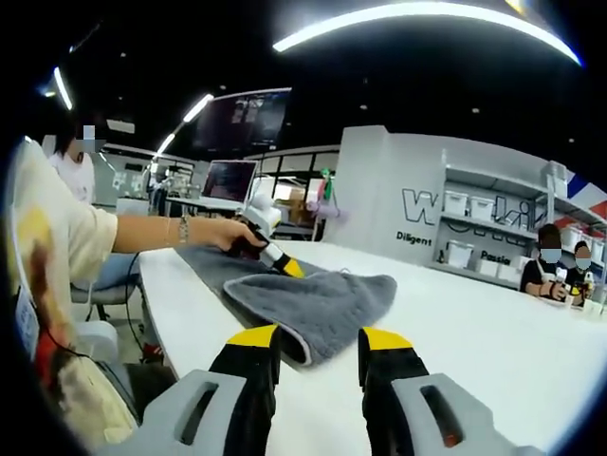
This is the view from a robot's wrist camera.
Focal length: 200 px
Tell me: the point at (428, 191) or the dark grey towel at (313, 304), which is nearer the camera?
The dark grey towel at (313, 304).

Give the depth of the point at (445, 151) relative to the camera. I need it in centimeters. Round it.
Looks like 180 centimeters.

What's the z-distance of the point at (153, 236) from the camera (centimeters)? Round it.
The point at (153, 236) sits about 28 centimeters away.

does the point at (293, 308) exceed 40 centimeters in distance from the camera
no

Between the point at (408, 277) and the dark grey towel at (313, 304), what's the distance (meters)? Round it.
It's about 0.51 meters.

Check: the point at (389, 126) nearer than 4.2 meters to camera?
yes

